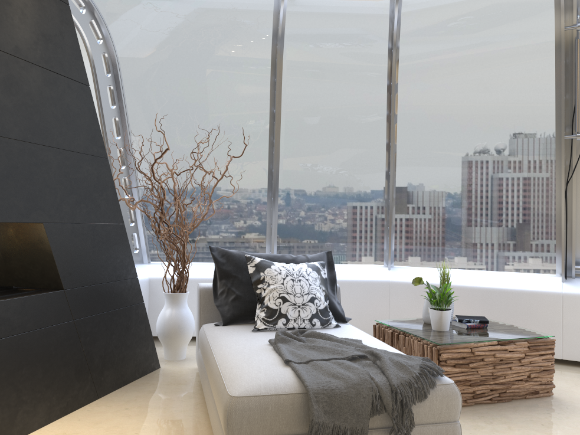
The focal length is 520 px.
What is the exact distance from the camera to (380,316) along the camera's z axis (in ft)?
17.2

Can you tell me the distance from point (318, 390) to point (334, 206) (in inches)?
133

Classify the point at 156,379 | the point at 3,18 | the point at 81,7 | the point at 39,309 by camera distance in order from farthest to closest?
the point at 81,7, the point at 156,379, the point at 39,309, the point at 3,18

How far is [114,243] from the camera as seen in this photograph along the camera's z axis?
11.8 feet

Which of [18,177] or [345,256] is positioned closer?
[18,177]

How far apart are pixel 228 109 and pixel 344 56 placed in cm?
126

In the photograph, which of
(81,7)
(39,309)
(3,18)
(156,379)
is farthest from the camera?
(81,7)

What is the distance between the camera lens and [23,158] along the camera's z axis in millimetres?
2812

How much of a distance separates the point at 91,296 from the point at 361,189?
3.09 meters

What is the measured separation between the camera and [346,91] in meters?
5.25

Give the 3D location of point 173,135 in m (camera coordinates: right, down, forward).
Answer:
(-1.18, -0.83, 5.29)

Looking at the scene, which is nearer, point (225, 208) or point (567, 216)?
point (567, 216)

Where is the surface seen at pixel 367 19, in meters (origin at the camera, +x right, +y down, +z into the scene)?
(0.72, -1.85, 4.87)

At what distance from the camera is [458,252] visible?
5392mm

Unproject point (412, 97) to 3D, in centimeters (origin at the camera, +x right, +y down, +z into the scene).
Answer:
(122, -119, 519)

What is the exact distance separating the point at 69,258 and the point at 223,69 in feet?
8.81

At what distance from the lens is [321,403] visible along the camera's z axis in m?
2.31

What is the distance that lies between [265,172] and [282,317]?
7.35 ft

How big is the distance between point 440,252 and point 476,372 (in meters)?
2.16

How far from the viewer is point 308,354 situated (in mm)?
2784

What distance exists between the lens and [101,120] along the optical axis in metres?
4.93

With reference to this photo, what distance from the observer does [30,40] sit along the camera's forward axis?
112 inches

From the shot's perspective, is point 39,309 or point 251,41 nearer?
point 39,309
